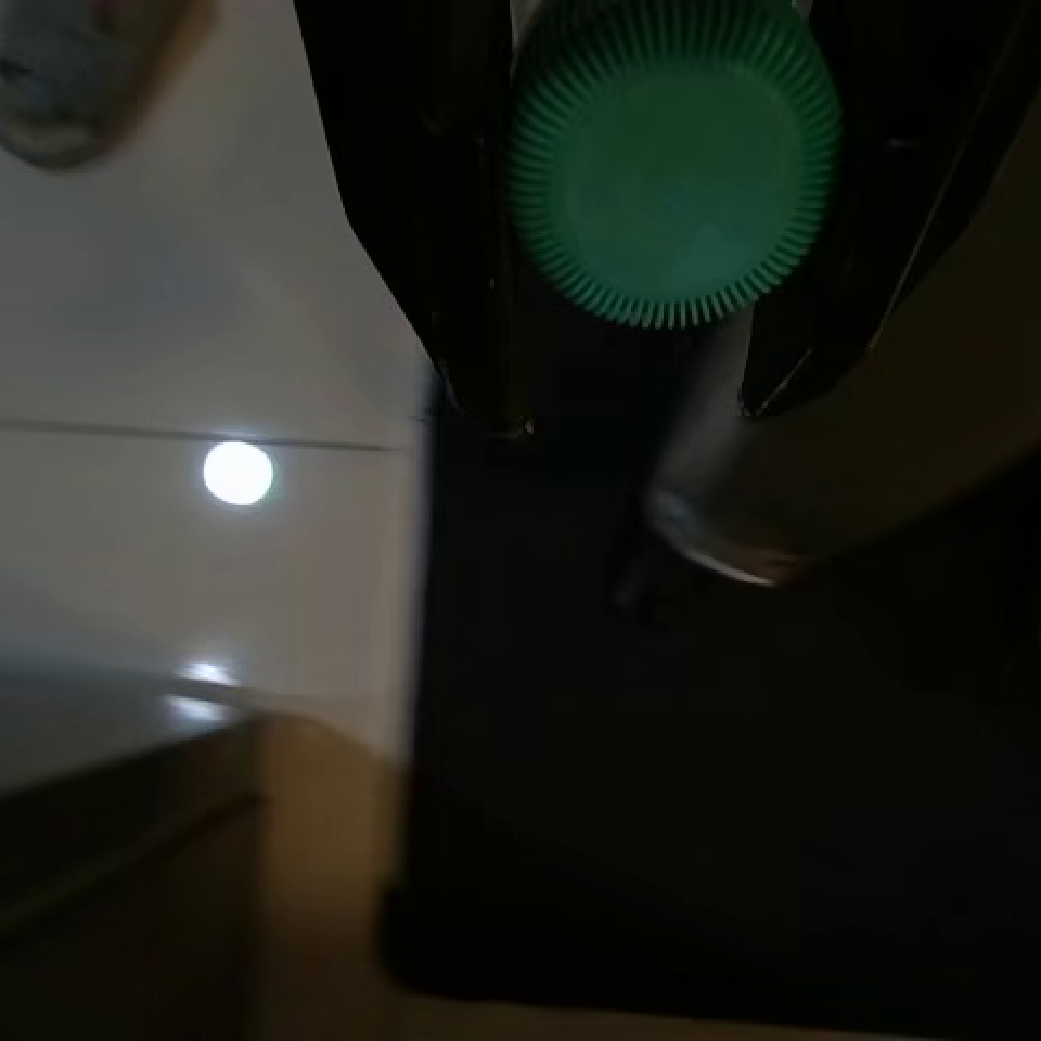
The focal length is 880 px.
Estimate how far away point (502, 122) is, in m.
0.073
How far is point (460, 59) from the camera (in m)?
0.067
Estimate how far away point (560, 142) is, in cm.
7.5
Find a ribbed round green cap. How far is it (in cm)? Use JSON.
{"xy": [673, 163], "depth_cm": 7.6}
